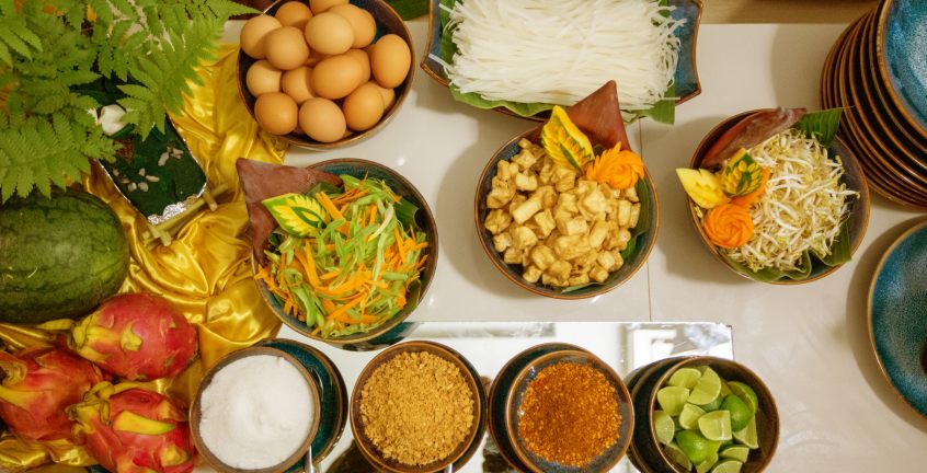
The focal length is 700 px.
[request] What distance separates the green leaf liner at column 840, row 242 from the camera, in inches?
[reply] 31.1 in
[request] How far from the camera would you say the shredded vegetable pile at column 350, row 261 is, in inches?
[reply] 30.0 in
[request] What's the camera depth reading for the ceramic bowl at column 596, row 138, in inches?
[reply] 31.3 in
[request] How far from the camera would you say the spot at pixel column 517, row 59 is, in inches?
[reply] 33.7 in
[request] How far is the bowl of bean sprouts at column 792, row 207 to the shredded vegetable pile at column 350, row 261, in inches?
[reply] 19.9 in
[request] If I'm looking through this camera, how far away is the bowl of bean sprouts at column 792, row 207, in inches?
[reply] 31.6 in
